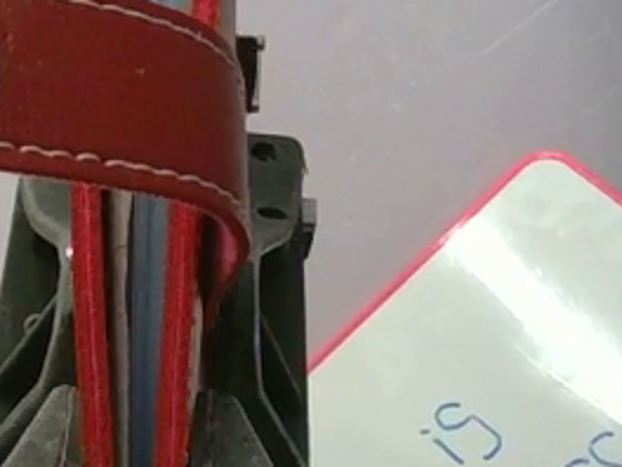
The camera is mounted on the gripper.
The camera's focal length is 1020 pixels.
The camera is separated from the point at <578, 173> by 28.3 inches.
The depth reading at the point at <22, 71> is 3.7 inches.
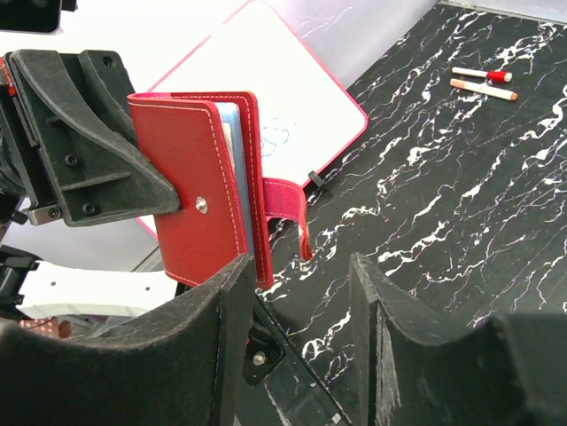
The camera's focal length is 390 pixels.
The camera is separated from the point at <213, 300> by 3.8 inches.
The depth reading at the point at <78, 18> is 22.6 inches.
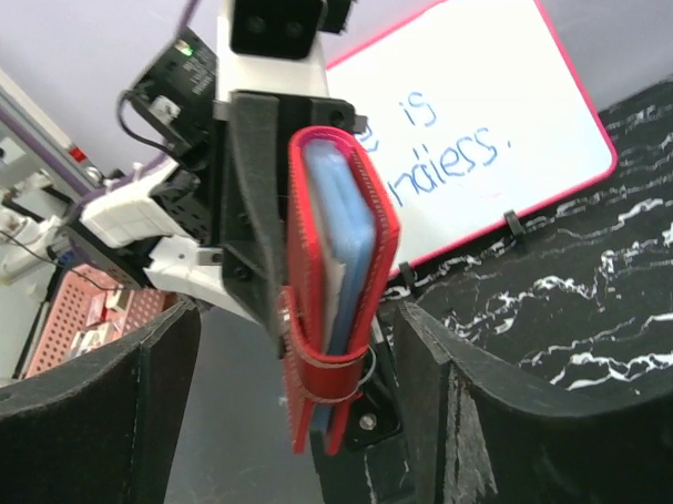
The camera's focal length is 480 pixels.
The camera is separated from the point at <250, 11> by 8.5 inches.
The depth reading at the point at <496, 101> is 24.4 inches.
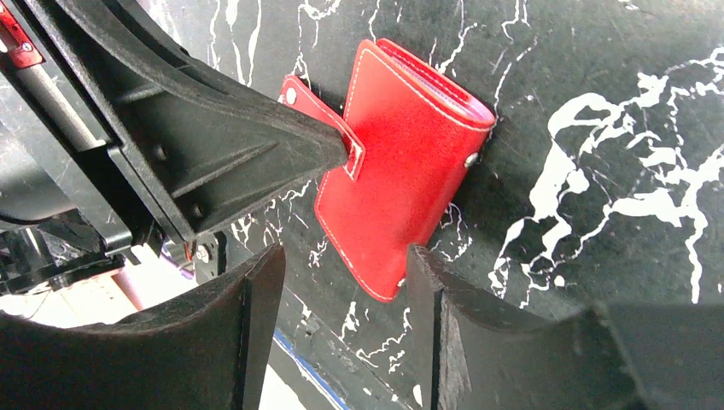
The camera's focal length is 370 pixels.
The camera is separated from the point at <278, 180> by 6.8 inches.
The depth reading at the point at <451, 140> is 5.4 inches.
